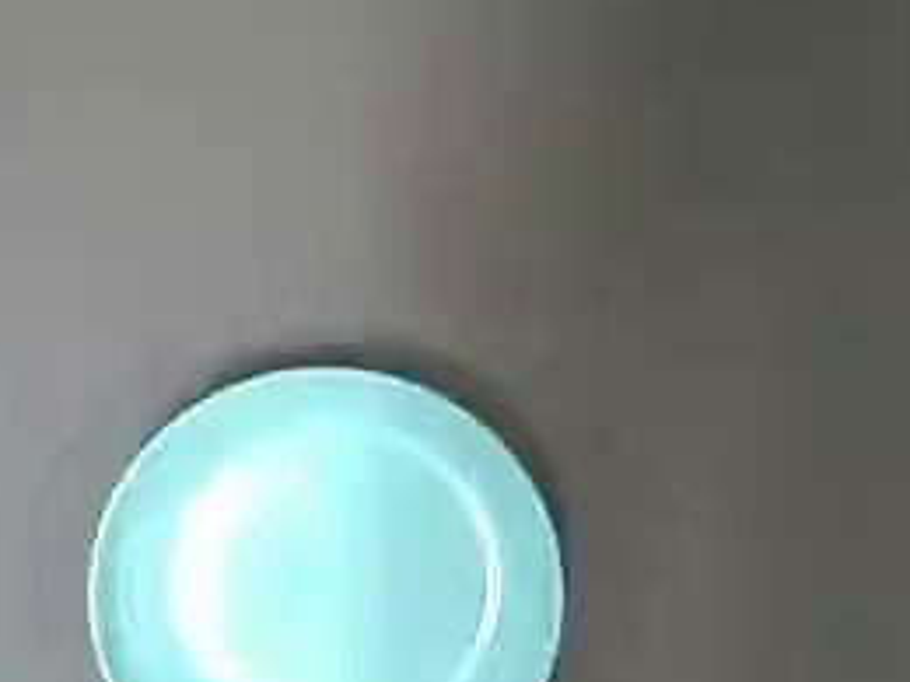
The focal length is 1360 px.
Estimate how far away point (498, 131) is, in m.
0.579
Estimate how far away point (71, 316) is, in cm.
59.5
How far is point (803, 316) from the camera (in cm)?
58.1
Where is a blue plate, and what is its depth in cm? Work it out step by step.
Position in the image: (327, 564)
Endpoints: (89, 596), (561, 596)
Apparent span = 561 - 89 = 472 px
Actual span ≈ 20.2 cm
Depth = focal length · actual span / apparent span = 1360 · 20.2 / 472 = 58.2 cm
